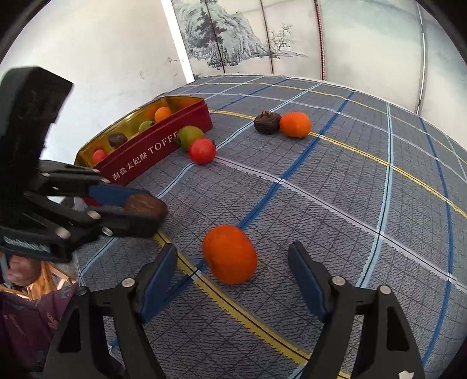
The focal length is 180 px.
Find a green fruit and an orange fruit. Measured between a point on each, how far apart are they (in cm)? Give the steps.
Green fruit: pixel (190, 135), depth ≈ 21.4 cm
Orange fruit: pixel (230, 254), depth ≈ 9.3 cm
Difference in the image plane ≈ 12.2 cm
Depth difference = 21.4 - 9.3 = 12.1 cm
Total distance = sqrt(difference in the image plane^2 + depth difference^2) = sqrt(12.2^2 + 12.1^2) = 17.2 cm
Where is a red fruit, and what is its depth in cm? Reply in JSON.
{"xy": [202, 150], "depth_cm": 19.3}
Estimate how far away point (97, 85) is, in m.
1.040
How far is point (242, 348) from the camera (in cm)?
8.2
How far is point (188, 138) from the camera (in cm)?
21.3
